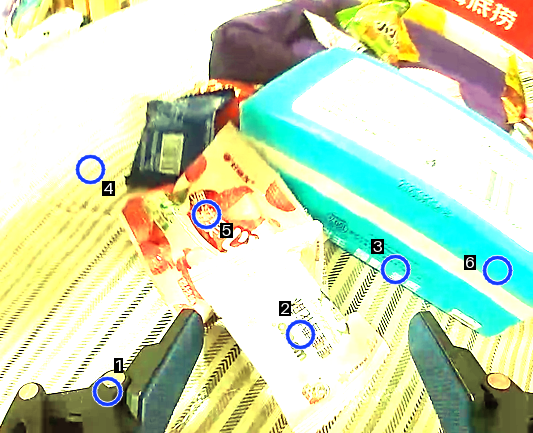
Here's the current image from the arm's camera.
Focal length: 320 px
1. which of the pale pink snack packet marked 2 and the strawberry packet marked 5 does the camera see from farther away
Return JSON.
{"estimate": "strawberry packet"}
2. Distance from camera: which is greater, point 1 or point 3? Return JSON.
{"estimate": "point 3"}
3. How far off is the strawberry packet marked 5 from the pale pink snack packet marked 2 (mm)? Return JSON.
{"estimate_mm": 64}
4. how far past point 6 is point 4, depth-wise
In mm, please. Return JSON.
{"estimate_mm": 75}
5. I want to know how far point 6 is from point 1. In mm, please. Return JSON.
{"estimate_mm": 134}
